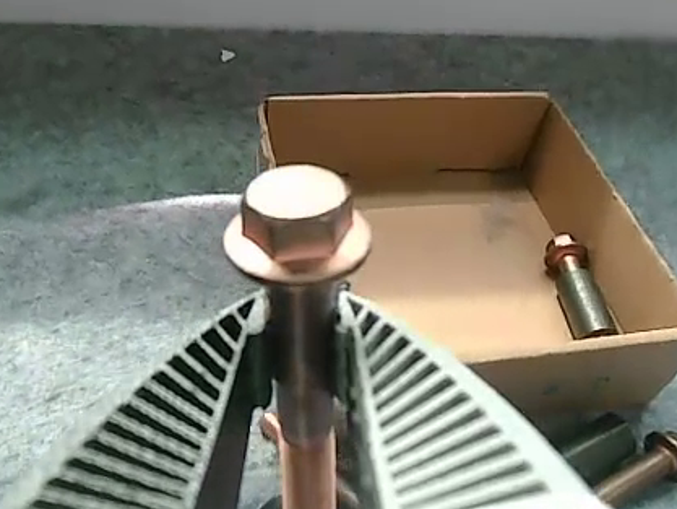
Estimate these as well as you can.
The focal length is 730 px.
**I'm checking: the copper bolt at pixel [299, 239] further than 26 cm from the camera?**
nope

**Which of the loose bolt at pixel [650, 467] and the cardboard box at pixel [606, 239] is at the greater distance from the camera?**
the cardboard box

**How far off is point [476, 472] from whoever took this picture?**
9.0 cm

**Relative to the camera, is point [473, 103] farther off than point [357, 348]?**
yep

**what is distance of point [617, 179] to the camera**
42.6 cm

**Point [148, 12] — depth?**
45.2 cm

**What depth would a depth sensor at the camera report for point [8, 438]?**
27.0 cm

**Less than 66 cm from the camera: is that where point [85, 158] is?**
yep

